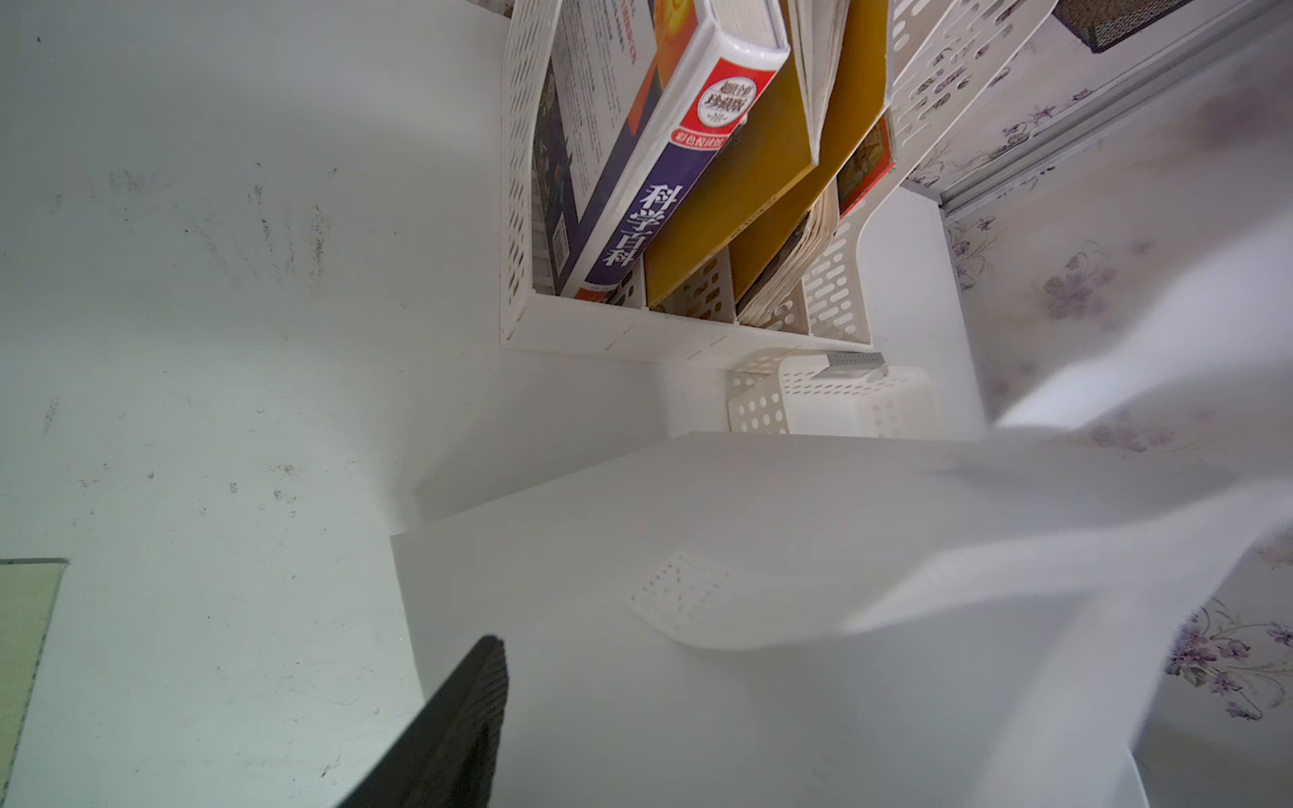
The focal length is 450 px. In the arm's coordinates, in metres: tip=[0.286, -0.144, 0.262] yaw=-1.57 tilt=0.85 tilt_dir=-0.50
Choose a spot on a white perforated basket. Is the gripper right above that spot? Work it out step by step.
White perforated basket: pixel (819, 411)
Going straight down, the gripper lands at: (460, 564)
Error right in the picture ≈ 0.353 m
Error up in the picture ≈ 0.135 m
Picture right, in the arm's axes = (cos(yaw), sin(yaw)) = (cos(-1.57), sin(-1.57)) = (0.001, -1.000)
Picture up, in the arm's axes = (-sin(yaw), cos(yaw)) = (1.000, 0.001)
Move = error right * picture right + error up * picture up = 0.353 * (0.001, -1.000) + 0.135 * (1.000, 0.001) = (0.135, -0.353) m
Goal = tip + move = (0.286, -0.144) + (0.135, -0.353) = (0.421, -0.497) m
Length of the move = sqrt(0.135^2 + (-0.353)^2) = 0.378 m
Lined up (within 0.02 m)? 0.378 >= 0.02, so no
